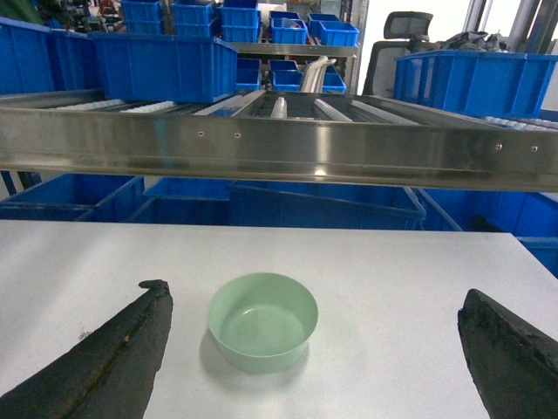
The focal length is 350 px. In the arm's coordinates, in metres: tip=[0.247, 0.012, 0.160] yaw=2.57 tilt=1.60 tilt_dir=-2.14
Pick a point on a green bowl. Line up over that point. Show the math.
Green bowl: pixel (262, 320)
Going straight down, the gripper lands: below the picture
Offset right in the picture: about -0.031 m
Offset up in the picture: about 0.232 m
Picture right, in the arm's axes = (cos(yaw), sin(yaw)) = (cos(2.57), sin(2.57)) = (-0.841, 0.541)
Picture up, in the arm's axes = (-sin(yaw), cos(yaw)) = (-0.541, -0.841)
Move = offset right * picture right + offset up * picture up = -0.031 * (-0.841, 0.541) + 0.232 * (-0.541, -0.841) = (-0.099, -0.212) m
Target = tip + move = (0.247, 0.012) + (-0.099, -0.212) = (0.148, -0.200) m
Distance to move = sqrt((-0.099)^2 + (-0.212)^2) = 0.234 m
Lined up to begin with (within 0.02 m)? 0.234 >= 0.02, so no
